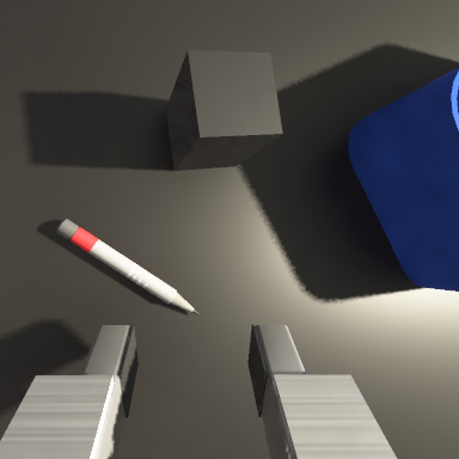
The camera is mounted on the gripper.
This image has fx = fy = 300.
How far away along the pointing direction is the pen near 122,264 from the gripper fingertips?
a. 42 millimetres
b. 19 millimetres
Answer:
a
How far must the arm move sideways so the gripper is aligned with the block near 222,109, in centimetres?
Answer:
Right 1.2 centimetres
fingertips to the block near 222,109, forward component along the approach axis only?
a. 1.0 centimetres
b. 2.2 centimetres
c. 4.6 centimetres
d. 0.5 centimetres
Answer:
c
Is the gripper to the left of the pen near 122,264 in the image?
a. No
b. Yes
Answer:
a
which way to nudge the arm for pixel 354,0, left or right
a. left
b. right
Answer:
b
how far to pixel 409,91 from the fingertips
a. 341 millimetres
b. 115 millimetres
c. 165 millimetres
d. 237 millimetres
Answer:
d
